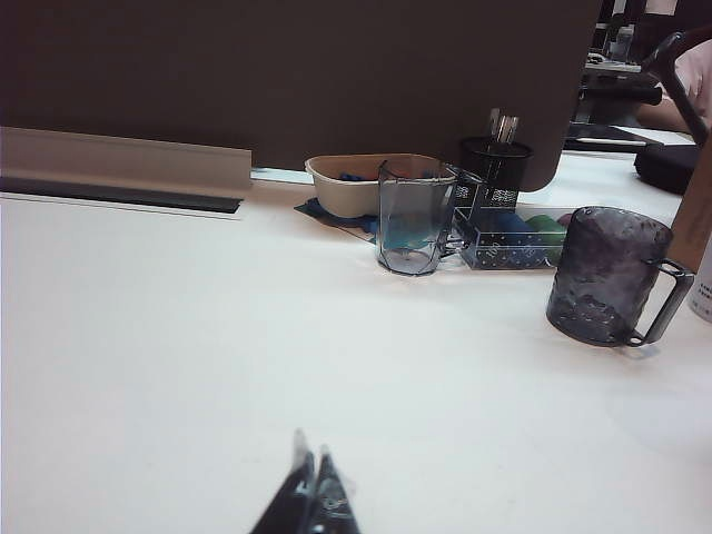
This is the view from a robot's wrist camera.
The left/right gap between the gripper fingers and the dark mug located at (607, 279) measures 19.7 centimetres to the right.
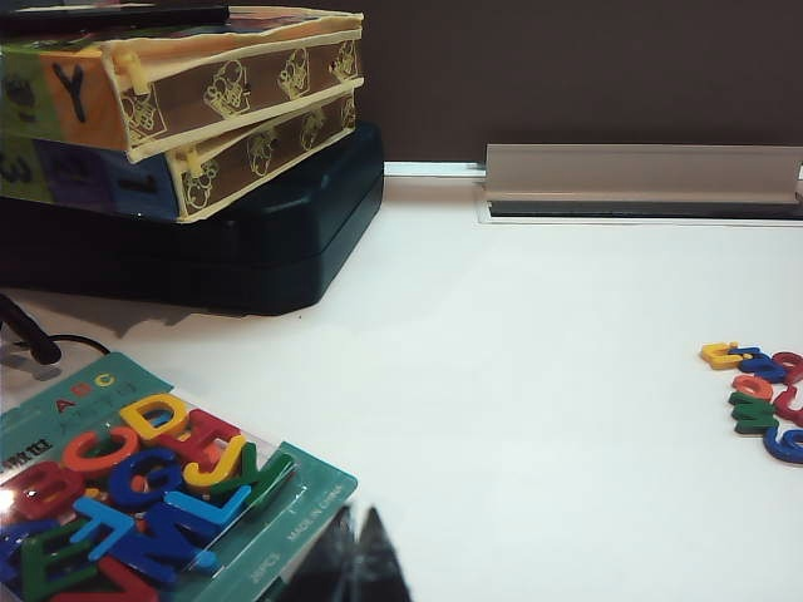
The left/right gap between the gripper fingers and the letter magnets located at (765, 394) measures 22.4 centimetres to the right.
